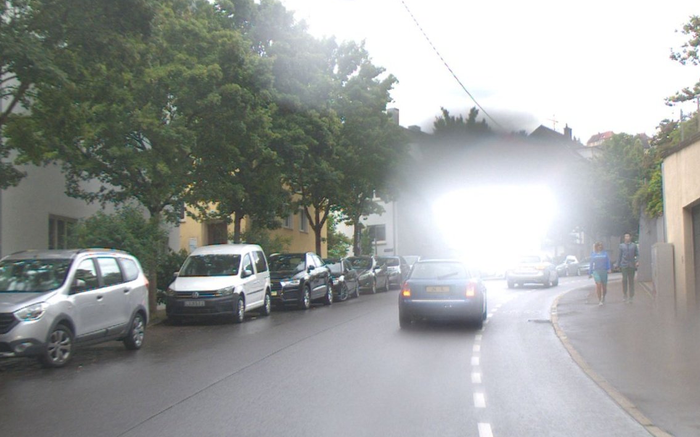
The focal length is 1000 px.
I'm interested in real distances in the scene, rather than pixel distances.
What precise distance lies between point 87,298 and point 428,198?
50552 mm

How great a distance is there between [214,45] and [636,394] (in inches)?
679

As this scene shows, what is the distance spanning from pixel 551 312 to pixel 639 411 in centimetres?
1441

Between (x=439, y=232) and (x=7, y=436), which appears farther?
(x=439, y=232)

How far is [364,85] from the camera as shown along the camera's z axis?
42.4m

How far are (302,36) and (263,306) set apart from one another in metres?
11.8

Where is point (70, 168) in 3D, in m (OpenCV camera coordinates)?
(-6.85, -1.16, 24.64)

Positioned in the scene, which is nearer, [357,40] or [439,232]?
[357,40]

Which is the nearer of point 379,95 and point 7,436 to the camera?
point 7,436

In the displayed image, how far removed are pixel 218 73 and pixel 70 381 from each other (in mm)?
13177

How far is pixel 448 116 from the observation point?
66585 millimetres

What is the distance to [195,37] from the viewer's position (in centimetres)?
2545

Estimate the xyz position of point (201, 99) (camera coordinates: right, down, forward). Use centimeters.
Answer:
(-375, -287, 2539)

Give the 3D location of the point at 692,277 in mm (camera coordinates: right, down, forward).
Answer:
(6368, 1039, 18307)

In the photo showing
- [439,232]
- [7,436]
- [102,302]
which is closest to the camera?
[7,436]

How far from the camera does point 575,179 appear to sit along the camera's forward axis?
78.2 meters

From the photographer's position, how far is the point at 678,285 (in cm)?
1941

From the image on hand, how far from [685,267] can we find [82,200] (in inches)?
713

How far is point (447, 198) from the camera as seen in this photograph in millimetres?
63720

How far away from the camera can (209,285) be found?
2315 cm

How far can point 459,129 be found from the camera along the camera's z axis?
64118mm

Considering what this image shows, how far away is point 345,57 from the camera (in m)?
42.7

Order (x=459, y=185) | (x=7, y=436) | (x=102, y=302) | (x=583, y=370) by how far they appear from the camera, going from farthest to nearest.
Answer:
1. (x=459, y=185)
2. (x=102, y=302)
3. (x=583, y=370)
4. (x=7, y=436)
